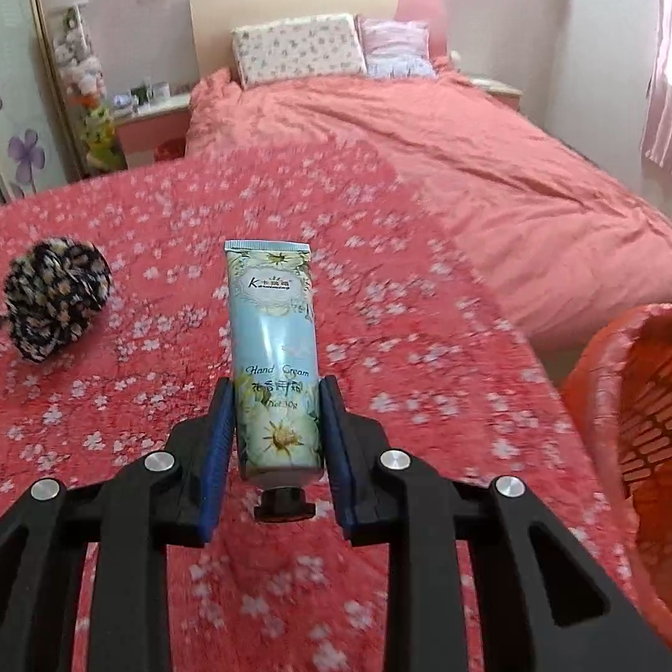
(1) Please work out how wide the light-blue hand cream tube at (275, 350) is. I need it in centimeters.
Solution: 2.4
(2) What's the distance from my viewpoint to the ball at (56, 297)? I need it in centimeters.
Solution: 19.2
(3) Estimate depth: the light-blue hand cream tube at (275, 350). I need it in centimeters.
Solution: 11.0
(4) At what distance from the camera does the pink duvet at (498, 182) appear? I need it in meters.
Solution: 0.865
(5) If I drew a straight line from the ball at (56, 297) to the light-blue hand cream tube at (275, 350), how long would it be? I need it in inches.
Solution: 6.0
